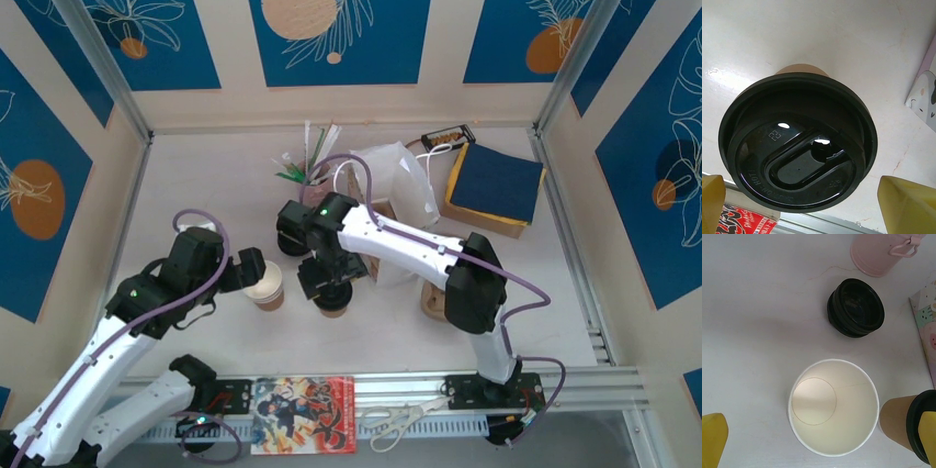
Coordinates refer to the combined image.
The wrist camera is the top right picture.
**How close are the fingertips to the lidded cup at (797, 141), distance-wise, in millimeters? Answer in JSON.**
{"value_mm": 24}

